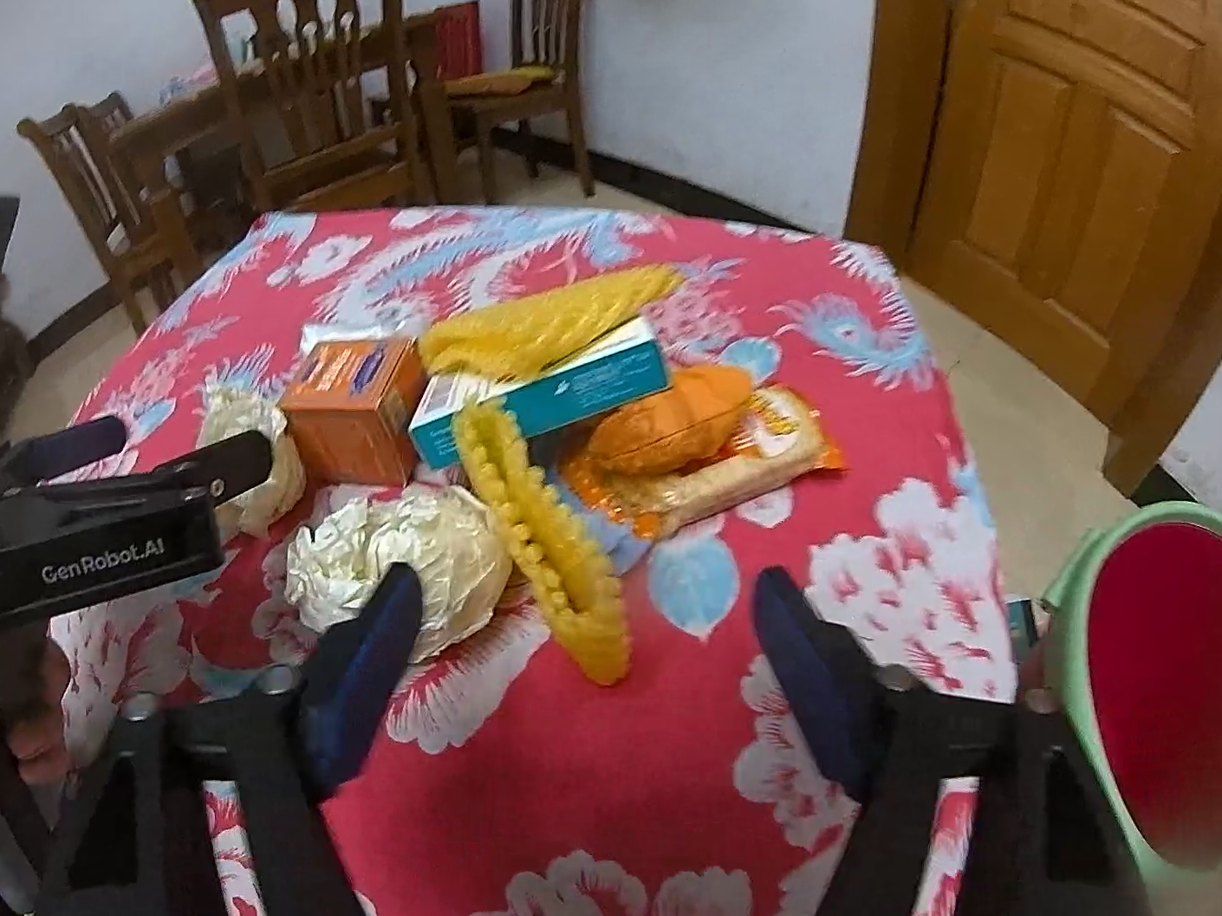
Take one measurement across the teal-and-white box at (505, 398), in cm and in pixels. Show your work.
True span ≈ 8.8 cm
Opposite edges: (409, 432), (657, 347)
Apparent span = √((657 − 409)² + (432 − 347)²) = 262 px
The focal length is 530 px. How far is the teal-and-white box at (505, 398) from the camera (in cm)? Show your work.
Depth = focal length × true span / apparent span = 530 × 8.8 / 262 = 17.8 cm
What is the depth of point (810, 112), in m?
1.064
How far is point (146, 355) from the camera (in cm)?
30.2
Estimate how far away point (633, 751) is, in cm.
13.6
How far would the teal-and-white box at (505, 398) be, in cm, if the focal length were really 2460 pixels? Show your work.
Depth = focal length × true span / apparent span = 2460 × 8.8 / 262 = 82.6 cm
